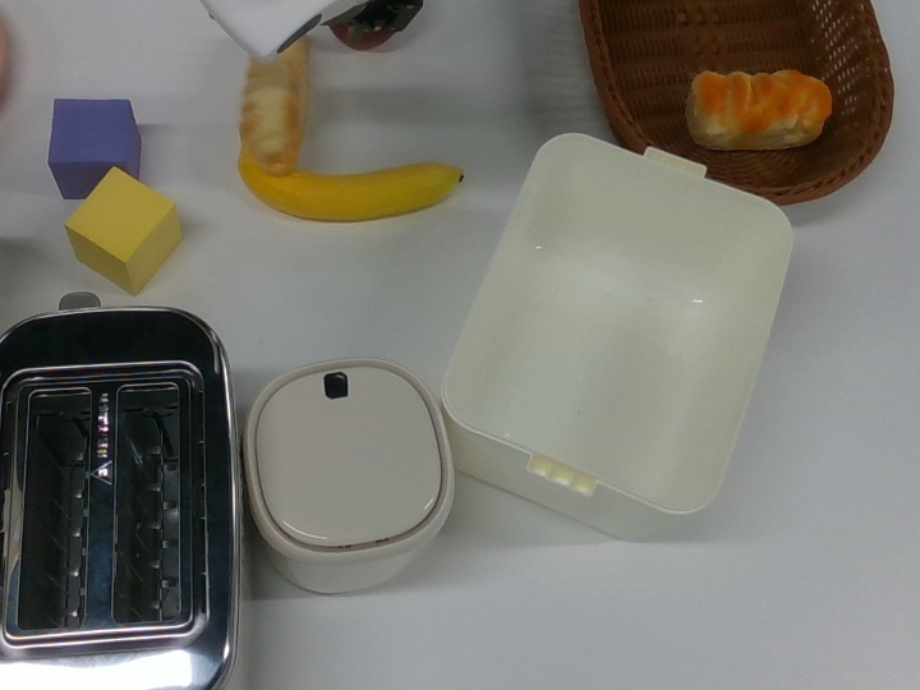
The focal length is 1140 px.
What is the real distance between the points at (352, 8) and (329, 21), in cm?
2.1
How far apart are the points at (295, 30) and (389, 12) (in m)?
0.178
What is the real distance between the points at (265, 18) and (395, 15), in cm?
16.6
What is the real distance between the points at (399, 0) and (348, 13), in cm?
6.7
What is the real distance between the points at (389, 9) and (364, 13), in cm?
2.4
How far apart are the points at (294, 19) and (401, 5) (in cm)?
14.3
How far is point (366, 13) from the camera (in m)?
0.778
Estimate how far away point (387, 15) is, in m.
0.790
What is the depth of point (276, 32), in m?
0.626
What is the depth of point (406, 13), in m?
0.760
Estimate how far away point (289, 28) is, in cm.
62.5
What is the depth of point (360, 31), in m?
0.804
